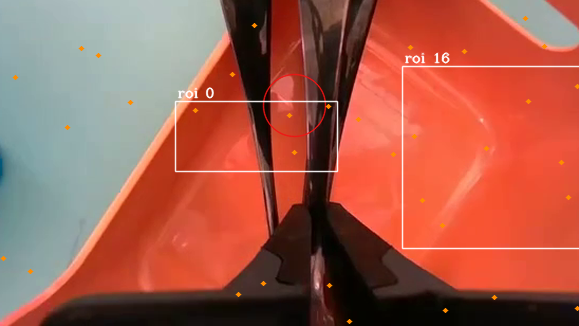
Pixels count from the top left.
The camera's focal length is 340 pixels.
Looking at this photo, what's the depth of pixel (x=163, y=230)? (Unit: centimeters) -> I'd estimate 16.7 centimeters.
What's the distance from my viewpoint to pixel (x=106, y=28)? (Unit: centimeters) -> The camera is 16.1 centimeters from pixel (x=106, y=28).
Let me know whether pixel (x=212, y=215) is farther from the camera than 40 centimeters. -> Nope.
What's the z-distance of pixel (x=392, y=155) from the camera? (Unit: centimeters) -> Maybe 16.5 centimeters.
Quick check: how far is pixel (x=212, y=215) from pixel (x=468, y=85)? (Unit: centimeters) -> About 13.5 centimeters.
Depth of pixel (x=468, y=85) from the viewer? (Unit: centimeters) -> Roughly 15.6 centimeters.
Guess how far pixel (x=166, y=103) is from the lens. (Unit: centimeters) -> Depth: 16.5 centimeters.
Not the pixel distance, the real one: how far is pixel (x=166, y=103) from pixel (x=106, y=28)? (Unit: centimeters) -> It's about 4.5 centimeters.
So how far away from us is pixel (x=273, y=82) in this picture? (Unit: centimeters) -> 16.1 centimeters, roughly.
